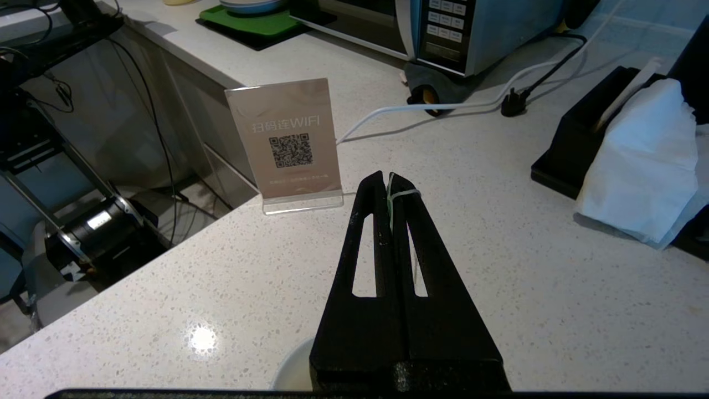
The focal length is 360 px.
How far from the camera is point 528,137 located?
509mm

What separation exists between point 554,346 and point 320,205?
28.0 cm

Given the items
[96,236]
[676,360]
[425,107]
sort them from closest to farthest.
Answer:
[676,360] → [425,107] → [96,236]

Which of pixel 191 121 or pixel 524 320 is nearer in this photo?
pixel 524 320

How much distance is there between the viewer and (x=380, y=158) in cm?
50.1

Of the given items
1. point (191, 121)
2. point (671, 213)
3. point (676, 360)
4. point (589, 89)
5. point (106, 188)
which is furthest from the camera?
point (191, 121)

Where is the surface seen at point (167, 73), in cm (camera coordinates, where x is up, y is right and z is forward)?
(40.8, -58.8, 111.1)

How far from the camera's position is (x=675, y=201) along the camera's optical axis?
349 mm

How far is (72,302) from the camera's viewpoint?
1048 mm

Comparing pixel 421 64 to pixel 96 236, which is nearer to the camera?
pixel 421 64

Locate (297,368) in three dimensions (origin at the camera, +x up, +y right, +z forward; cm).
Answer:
(-10.4, -3.8, 22.9)

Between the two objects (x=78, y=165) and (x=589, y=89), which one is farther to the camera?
(x=78, y=165)

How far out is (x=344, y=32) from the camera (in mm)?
704

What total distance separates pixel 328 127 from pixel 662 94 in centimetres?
35.9

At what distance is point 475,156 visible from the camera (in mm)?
489

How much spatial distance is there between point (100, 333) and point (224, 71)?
557mm

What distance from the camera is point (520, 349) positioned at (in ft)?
1.025

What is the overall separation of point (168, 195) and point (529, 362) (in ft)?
4.636

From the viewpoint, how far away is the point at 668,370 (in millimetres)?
294

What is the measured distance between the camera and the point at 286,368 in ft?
0.728

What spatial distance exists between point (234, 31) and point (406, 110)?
1.859 feet

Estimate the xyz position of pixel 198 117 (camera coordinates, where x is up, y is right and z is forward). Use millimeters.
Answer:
(277, -500, 1134)

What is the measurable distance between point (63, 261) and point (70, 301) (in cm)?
16.2
